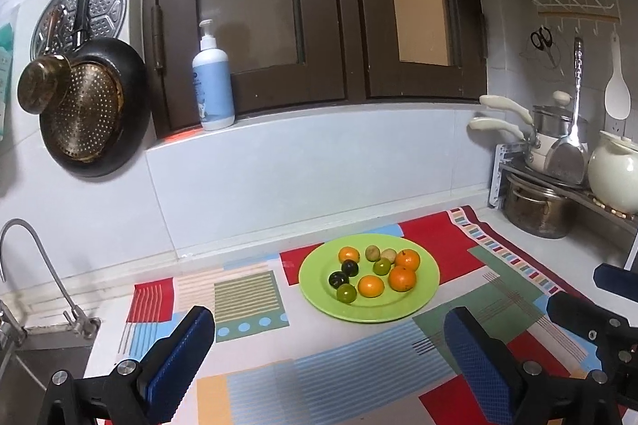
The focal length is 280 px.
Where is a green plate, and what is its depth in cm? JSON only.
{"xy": [417, 307], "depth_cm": 35.0}
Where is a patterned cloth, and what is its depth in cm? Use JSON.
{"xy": [287, 412], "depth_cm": 25.0}
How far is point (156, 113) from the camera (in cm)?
39.6
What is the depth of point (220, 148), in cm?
40.6
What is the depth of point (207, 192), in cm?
43.0
